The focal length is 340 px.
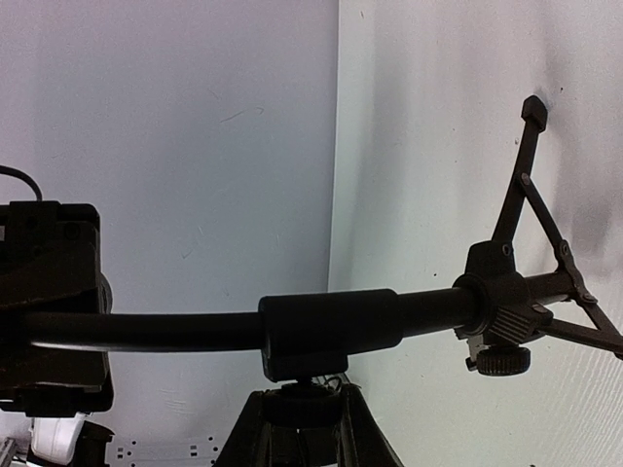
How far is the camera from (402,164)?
31.7 cm

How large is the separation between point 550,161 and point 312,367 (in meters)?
0.171

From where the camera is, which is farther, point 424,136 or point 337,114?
point 337,114

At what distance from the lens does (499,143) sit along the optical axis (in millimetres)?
191

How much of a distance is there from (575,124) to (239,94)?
0.431 metres

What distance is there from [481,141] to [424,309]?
0.170 metres

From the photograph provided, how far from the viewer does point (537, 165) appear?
162 millimetres

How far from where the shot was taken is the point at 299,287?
0.553 metres

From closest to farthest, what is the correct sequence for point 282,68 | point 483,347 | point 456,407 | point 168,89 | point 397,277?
point 483,347
point 456,407
point 397,277
point 168,89
point 282,68

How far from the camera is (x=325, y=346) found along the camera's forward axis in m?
0.086

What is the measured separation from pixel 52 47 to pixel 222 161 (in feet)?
1.146

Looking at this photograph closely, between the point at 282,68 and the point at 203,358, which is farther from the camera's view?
the point at 203,358

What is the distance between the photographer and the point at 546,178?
0.512 ft

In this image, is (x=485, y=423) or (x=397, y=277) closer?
(x=485, y=423)

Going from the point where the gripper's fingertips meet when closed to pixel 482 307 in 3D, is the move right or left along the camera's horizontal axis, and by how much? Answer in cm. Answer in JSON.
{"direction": "right", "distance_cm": 5.9}

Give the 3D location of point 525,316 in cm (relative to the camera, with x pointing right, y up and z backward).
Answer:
(7.2, -2.7, -9.1)

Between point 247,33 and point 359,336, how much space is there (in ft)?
1.612

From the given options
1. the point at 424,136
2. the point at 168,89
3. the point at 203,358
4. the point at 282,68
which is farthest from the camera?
the point at 203,358

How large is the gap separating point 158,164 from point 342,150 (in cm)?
27.0

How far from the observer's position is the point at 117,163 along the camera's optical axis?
0.437 metres

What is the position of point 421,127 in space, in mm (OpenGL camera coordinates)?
(105, 96, -280)

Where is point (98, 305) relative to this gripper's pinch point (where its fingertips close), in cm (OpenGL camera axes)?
(-8.2, 2.3, -2.2)

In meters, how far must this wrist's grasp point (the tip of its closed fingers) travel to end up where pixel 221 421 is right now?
0.612

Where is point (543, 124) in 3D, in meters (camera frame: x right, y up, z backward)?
(0.131, 0.060, -0.145)

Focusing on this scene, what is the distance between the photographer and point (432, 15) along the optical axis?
0.784 ft

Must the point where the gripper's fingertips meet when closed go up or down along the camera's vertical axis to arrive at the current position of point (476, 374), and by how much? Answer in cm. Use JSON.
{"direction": "down", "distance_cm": 5.3}

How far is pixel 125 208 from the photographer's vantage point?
455 millimetres
